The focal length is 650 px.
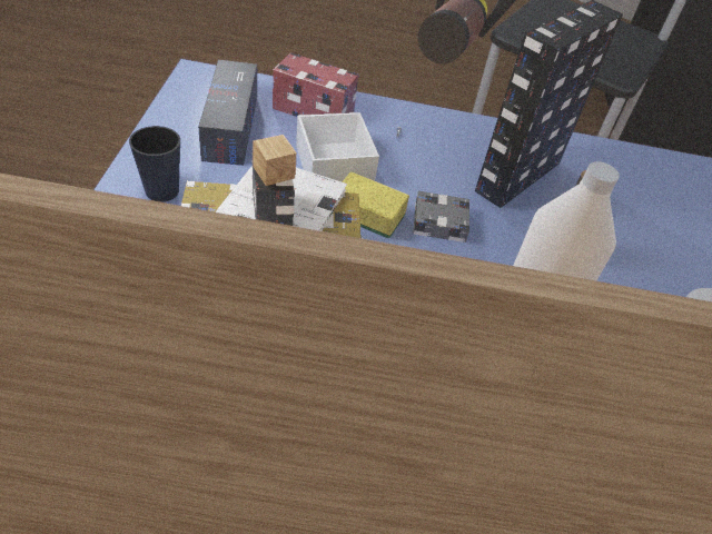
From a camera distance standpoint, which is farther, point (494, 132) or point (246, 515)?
point (494, 132)

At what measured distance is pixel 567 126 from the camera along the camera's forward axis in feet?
3.44

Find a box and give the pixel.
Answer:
(545,99)

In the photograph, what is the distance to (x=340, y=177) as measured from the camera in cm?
100.6

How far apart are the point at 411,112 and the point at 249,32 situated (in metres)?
1.60

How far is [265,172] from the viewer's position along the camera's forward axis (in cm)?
73.5

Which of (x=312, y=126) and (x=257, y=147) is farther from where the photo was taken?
(x=312, y=126)

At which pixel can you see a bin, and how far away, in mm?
[335,144], 1098 mm

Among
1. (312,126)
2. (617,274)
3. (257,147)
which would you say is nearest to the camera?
(257,147)

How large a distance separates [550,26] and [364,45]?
183.9 centimetres

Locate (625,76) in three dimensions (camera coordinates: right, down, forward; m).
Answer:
(0.737, -0.522, 1.735)

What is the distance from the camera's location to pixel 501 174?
1.00 m

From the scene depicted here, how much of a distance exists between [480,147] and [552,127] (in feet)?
0.57

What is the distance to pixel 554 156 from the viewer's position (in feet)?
3.57

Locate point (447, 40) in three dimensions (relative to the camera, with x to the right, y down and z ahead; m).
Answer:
(0.085, -0.210, 0.594)

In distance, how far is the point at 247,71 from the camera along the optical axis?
1.10 meters

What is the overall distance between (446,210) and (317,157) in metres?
0.24

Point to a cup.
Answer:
(159,166)

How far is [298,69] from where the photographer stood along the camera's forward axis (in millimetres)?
1103

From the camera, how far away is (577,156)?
3.813 ft
